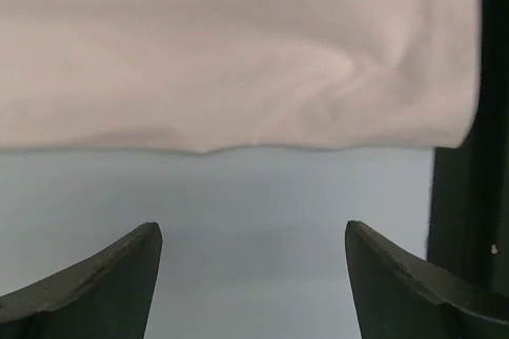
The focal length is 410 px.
Does the cream cloth at [198, 41] lie left or right of the jaws? Reply in plain English.
Left for the cream cloth at [198, 41].
How far does the hand need to go straight ahead to be even with the cream cloth at [198, 41] in cm? Reply in plain English.
About 9.2 centimetres.
